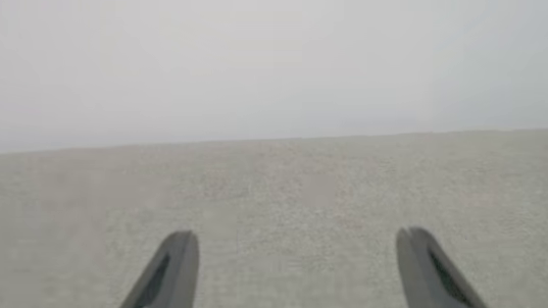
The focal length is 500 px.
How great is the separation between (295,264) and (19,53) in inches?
16.53

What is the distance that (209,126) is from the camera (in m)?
0.615

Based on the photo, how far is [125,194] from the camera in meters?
0.357

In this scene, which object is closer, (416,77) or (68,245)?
(68,245)

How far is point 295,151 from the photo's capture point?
0.406 m

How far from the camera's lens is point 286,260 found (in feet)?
0.930

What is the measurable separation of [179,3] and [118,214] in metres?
0.291

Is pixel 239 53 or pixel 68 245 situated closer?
pixel 68 245

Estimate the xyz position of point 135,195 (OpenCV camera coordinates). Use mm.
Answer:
(-97, 29, 353)

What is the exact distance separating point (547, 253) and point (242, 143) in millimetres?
246

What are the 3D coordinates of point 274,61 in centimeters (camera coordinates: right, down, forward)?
(0.1, -11.0, 58.9)

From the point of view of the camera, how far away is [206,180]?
0.370m

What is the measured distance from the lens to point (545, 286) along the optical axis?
10.30 inches

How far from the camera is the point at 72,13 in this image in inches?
20.90

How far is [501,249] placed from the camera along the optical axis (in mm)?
289

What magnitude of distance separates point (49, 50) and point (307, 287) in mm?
423

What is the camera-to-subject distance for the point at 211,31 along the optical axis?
56.2 cm

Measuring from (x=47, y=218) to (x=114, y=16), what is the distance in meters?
0.280

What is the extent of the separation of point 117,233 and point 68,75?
0.310 meters

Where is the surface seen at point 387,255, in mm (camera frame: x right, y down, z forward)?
(66, 59, 285)
